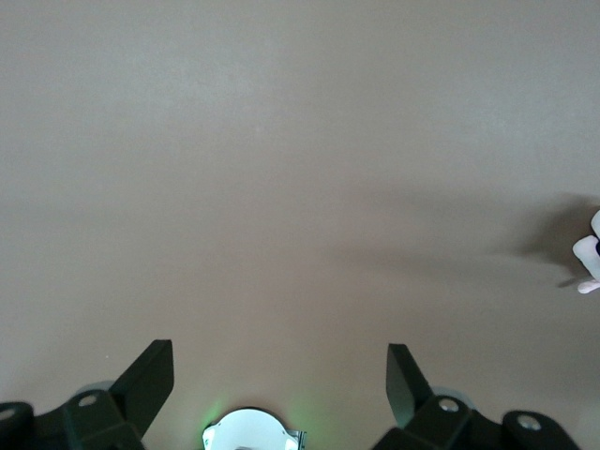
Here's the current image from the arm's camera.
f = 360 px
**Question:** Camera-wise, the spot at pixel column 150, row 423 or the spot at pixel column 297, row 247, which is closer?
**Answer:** Going with the spot at pixel column 150, row 423.

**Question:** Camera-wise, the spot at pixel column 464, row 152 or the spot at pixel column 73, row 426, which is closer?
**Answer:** Going with the spot at pixel column 73, row 426.

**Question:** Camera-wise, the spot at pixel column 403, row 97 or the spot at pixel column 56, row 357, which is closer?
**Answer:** Going with the spot at pixel column 403, row 97.

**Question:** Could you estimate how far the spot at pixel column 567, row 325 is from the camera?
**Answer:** 617 millimetres from the camera.

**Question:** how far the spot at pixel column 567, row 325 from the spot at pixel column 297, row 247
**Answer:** Looks like 482 millimetres.

